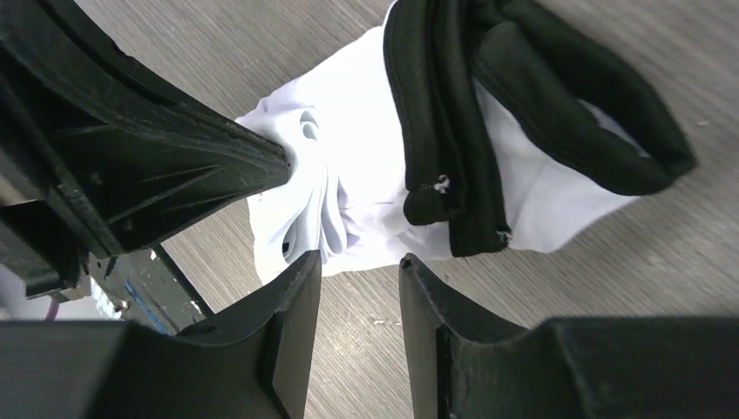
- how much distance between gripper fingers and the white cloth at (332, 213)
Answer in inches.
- about 1.4 inches
